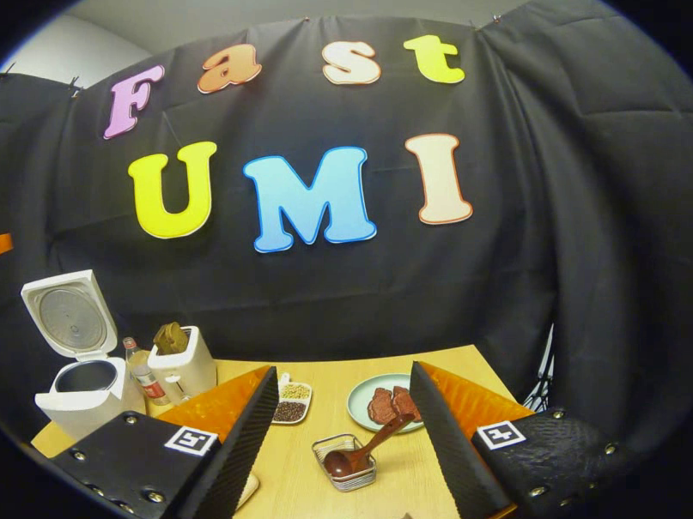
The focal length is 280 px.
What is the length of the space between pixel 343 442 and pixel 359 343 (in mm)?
475

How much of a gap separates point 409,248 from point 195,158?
705 mm

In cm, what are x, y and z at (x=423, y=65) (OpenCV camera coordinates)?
(26.5, -73.2, 67.5)

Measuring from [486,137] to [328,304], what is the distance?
0.777m

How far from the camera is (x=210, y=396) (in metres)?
0.099

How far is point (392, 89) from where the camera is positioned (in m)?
0.688

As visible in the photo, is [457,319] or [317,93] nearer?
[317,93]

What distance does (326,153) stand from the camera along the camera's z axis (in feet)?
2.347

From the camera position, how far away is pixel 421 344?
0.819m

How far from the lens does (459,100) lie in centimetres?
69.9

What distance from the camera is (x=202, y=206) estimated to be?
71.5 centimetres

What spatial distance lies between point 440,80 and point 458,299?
0.817m

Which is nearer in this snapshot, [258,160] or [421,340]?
[258,160]

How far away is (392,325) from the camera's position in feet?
2.641

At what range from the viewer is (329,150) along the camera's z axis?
0.714 m

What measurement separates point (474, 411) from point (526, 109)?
1034mm

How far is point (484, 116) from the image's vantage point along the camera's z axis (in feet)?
2.323

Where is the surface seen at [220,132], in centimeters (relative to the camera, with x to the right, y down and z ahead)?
(-37.4, -42.8, 67.8)

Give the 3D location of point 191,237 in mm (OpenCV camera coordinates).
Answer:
(-469, -74, 737)

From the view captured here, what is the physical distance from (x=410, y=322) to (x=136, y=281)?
3.049 ft
